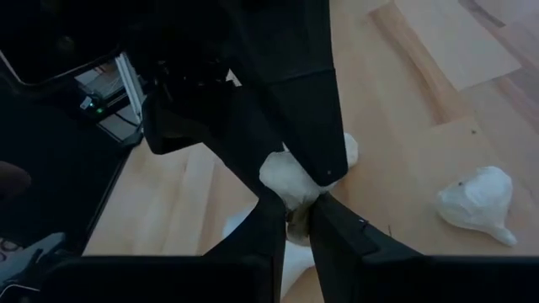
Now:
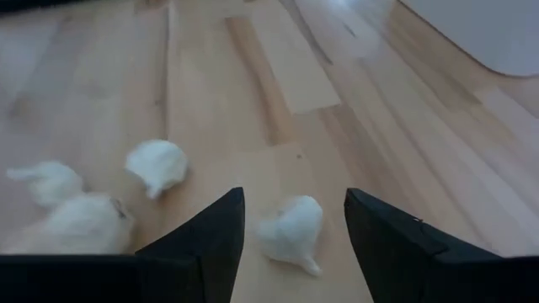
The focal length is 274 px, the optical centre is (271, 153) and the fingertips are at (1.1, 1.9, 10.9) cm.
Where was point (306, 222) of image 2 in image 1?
[492, 191]
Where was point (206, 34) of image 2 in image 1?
[354, 32]
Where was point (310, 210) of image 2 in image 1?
[495, 180]
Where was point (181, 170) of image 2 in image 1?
[355, 155]
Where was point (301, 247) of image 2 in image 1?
[490, 216]
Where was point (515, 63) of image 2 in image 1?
out of view
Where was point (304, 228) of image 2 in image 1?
[490, 195]
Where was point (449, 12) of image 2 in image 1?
out of view
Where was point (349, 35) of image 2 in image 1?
out of view
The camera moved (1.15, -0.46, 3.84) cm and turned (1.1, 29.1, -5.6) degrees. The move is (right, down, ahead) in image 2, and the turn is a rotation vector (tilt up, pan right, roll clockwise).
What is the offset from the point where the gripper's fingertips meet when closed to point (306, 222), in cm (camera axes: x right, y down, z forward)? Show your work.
In image 1: (492, 191)
Lens distortion: small
With the camera's turn undone = (492, 191) rotated by (-1.1, -29.1, 5.6) degrees = (315, 199)
Parallax in y = 199 - 222 = -23 px
Pixels from centre = 199 - 153 = 46 px
Depth = (focal length · move down - pixels from centre · move ahead) / parallax = (274 · (-0.46) - 46 · 3.84) / (-23) = (-126.04 - 176.64) / (-23) = -302.68 / (-23) = 13.2 cm
Right of the camera = (x - centre x) · depth / focal length = (306 - 271) · 13.2 / 274 = 1.7 cm
Down from the camera = (y - centre y) · depth / focal length = (222 - 153) · 13.2 / 274 = 3.3 cm
From the fingertips = (right, down, depth) - fingertips = (1.7, 3.3, 13.2) - (1.1, 1.9, 10.9) = (0.6, 1.4, 2.3) cm
Between the fingers? no
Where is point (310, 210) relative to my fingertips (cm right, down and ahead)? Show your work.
In image 1: (495, 180)
Lens distortion: small
With the camera's turn undone = (495, 180) rotated by (-1.1, -29.1, 5.6) degrees = (318, 190)
Parallax in y = 190 - 210 = -20 px
Pixels from centre = 190 - 153 = 37 px
Depth = (focal length · move down - pixels from centre · move ahead) / parallax = (274 · (-0.46) - 37 · 3.84) / (-20) = (-126.04 - 142.08) / (-20) = -268.12 / (-20) = 13.4 cm
Right of the camera = (x - centre x) · depth / focal length = (310 - 271) · 13.4 / 274 = 1.9 cm
Down from the camera = (y - centre y) · depth / focal length = (210 - 153) · 13.4 / 274 = 2.8 cm
From the fingertips = (right, down, depth) - fingertips = (1.9, 2.8, 13.4) - (1.1, 1.9, 10.9) = (0.8, 0.9, 2.5) cm
Between the fingers? no
